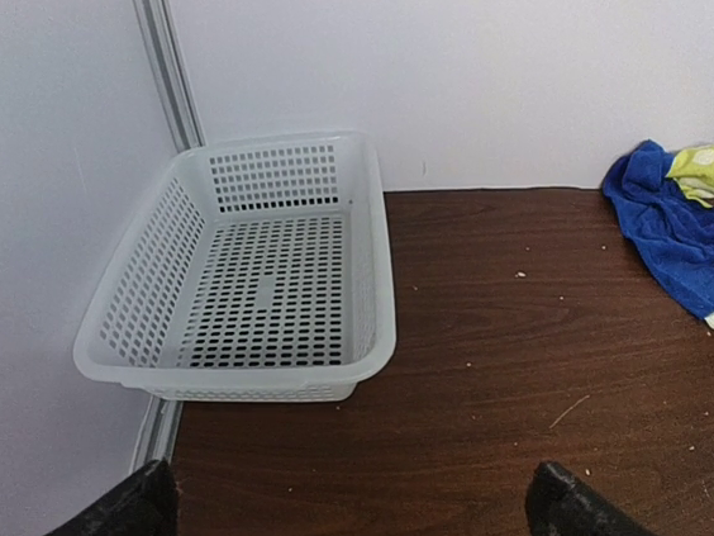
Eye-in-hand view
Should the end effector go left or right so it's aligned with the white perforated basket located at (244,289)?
left
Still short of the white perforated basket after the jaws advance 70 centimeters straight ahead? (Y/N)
N
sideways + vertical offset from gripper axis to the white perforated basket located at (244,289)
left by 12.1 centimeters / down by 12.7 centimeters
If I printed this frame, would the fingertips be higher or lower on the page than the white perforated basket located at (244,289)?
lower
